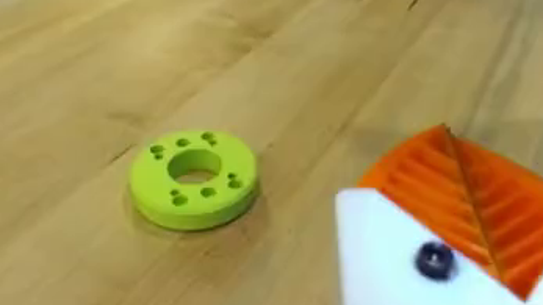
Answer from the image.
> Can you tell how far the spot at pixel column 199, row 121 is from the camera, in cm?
47.9 cm
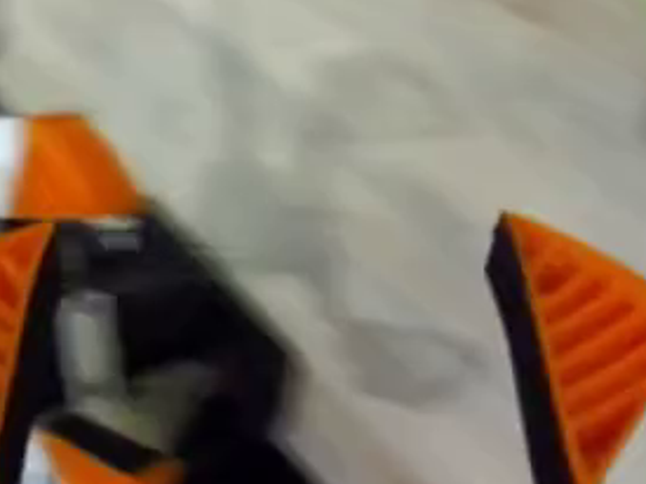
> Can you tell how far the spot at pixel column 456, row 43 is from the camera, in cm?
37.0 cm
